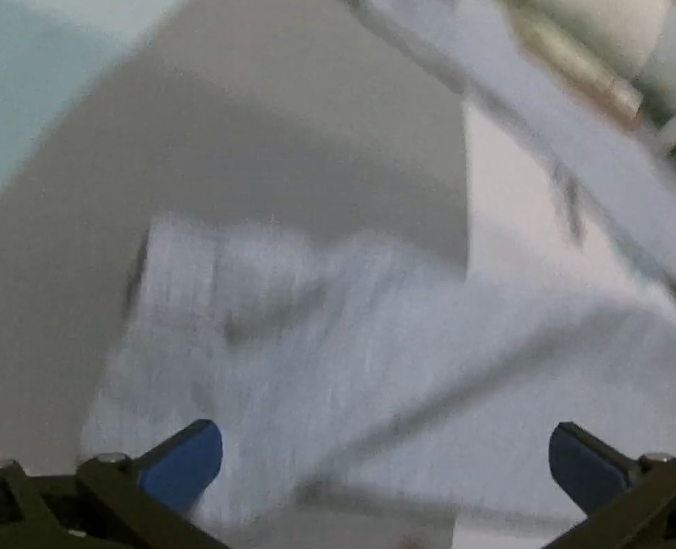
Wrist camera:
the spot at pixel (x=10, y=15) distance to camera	24.5 cm
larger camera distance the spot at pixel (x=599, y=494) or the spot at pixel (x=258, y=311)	the spot at pixel (x=258, y=311)
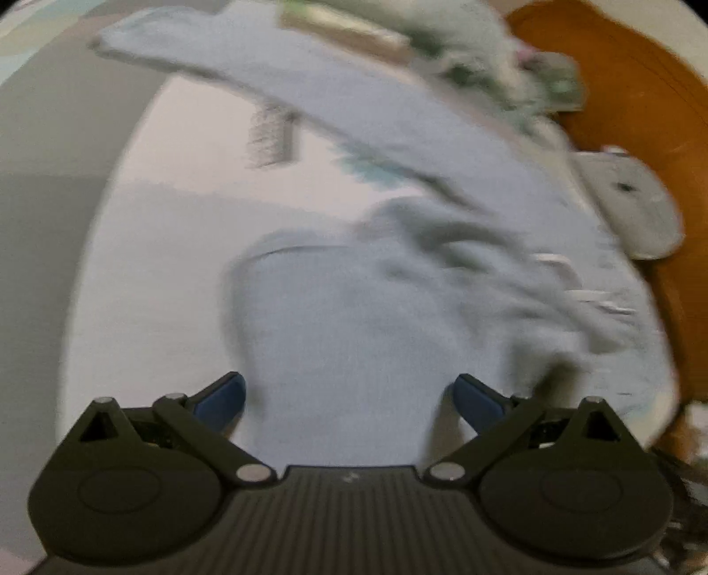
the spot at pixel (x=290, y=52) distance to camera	34.1 cm
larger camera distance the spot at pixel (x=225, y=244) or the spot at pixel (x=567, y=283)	the spot at pixel (x=567, y=283)
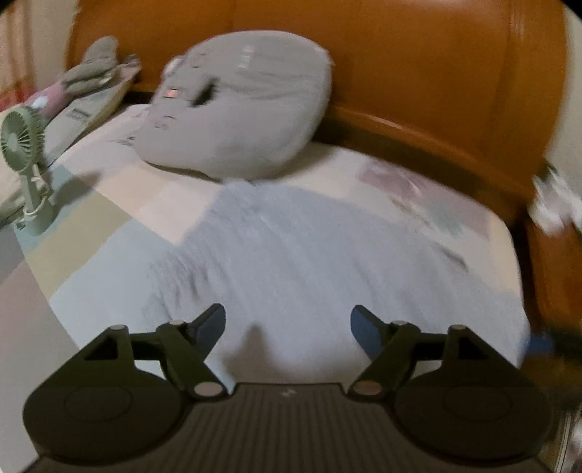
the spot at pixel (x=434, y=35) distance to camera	27.7 cm
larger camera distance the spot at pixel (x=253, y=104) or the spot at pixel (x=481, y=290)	the spot at pixel (x=253, y=104)
